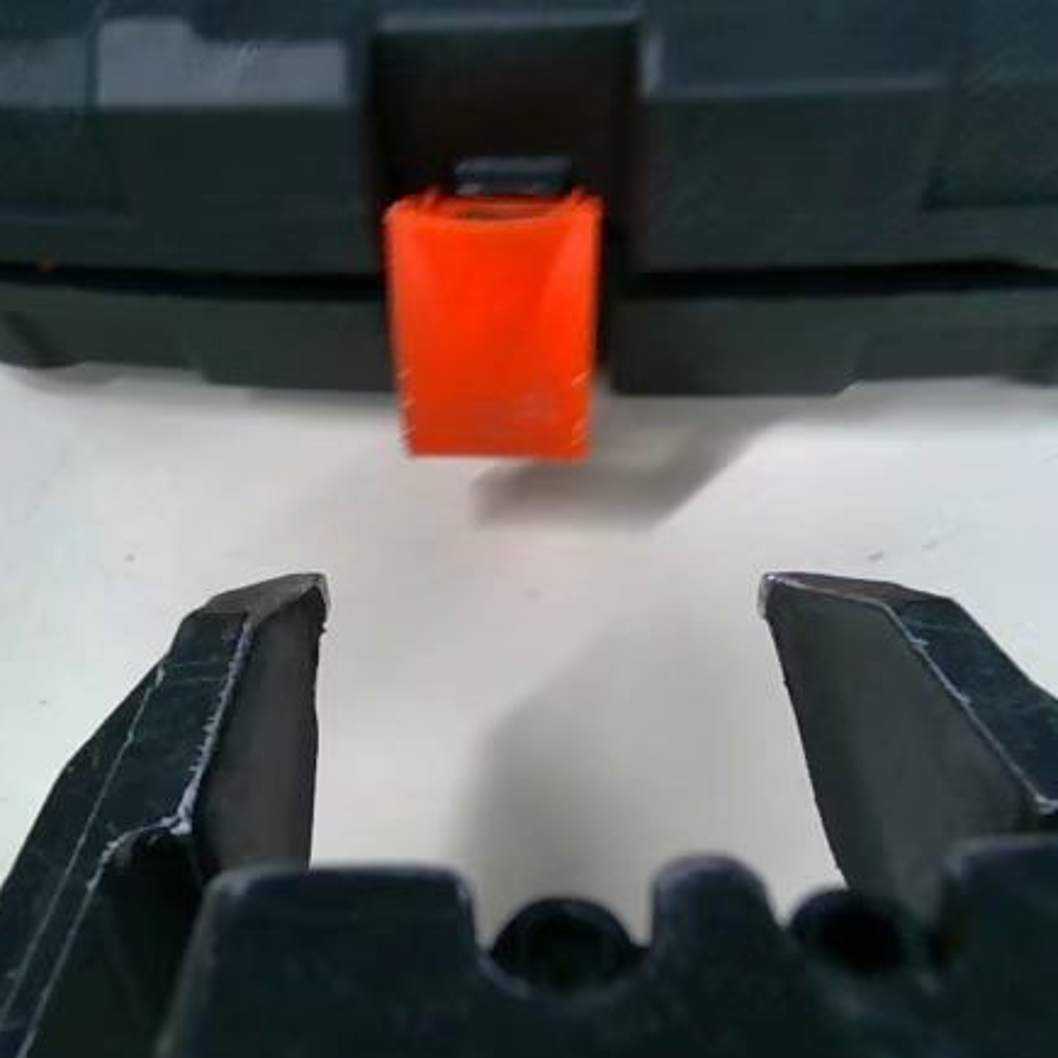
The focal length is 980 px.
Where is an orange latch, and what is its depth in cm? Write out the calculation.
Position in the image: (490, 278)
Opposite edges: (492, 200), (492, 453)
Apparent size = 453 - 200 = 253 px
True size ~ 3.2 cm
Depth = focal length * true size / apparent size = 980 * 3.2 / 253 = 12.4 cm
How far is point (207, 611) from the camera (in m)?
0.085
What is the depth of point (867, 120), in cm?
12.0
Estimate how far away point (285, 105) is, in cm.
12.4
